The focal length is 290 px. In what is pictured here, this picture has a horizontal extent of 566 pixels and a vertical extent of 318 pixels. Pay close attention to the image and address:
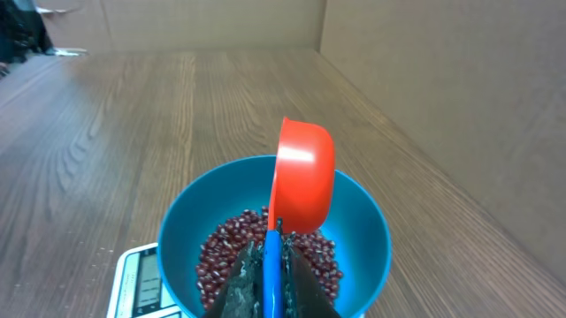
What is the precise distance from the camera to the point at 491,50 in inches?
13.61

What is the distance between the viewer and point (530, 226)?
0.321m

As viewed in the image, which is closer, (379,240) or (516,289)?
(379,240)

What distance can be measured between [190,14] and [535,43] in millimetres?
793

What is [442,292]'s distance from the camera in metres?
0.283

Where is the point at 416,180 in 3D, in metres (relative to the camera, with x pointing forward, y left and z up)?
(0.421, -0.199, -0.034)

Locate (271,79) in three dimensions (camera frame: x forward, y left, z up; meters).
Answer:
(0.714, 0.024, 0.196)

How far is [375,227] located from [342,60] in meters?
0.612

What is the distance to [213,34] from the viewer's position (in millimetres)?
862

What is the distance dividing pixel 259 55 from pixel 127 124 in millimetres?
477

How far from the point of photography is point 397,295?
0.278m

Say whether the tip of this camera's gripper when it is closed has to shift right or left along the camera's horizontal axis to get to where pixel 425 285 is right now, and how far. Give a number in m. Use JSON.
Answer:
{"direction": "right", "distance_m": 0.147}

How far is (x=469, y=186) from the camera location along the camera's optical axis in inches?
15.64

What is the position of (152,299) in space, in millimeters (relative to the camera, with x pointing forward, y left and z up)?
(248, 111, -123)

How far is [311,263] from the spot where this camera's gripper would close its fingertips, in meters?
0.168

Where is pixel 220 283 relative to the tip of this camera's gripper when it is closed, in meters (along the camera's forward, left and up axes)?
(0.132, 0.047, -0.065)

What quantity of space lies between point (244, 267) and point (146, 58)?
863 mm

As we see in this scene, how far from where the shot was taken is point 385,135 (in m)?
0.519

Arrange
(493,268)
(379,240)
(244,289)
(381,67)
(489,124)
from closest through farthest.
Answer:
(244,289) → (379,240) → (493,268) → (489,124) → (381,67)

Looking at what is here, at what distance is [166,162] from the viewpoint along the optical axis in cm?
43.1

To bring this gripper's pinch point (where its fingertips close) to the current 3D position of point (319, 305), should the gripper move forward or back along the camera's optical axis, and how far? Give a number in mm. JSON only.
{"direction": "back", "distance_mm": 36}

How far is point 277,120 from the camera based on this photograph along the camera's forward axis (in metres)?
0.548

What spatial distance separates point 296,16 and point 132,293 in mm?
835

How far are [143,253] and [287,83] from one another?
0.520 metres

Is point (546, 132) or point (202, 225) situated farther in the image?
point (546, 132)

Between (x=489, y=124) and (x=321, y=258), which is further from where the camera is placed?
(x=489, y=124)

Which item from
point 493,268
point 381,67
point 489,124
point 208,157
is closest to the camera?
point 493,268
